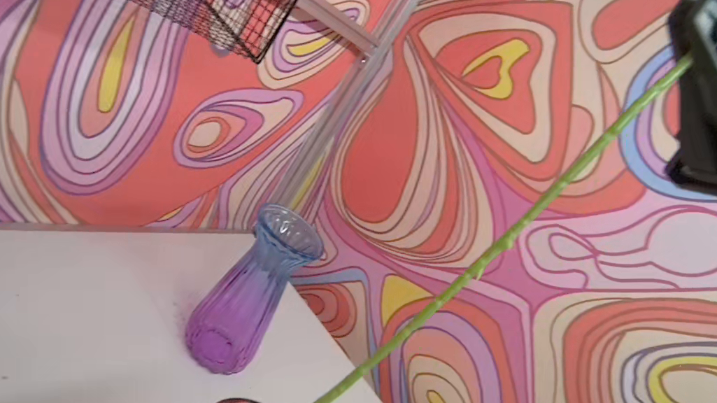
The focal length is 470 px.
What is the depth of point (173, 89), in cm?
73.6
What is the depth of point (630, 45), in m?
0.676
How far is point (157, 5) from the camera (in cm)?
63.5
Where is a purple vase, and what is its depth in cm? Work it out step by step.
Location: (231, 318)
Edges: (203, 366), (301, 217)
Size in the image = sqrt((301 - 203)^2 + (366 - 217)^2) = 178 px
Actual size ≈ 23.6 cm
Depth = focal length * actual size / size in the image = 470 * 23.6 / 178 = 62.3 cm
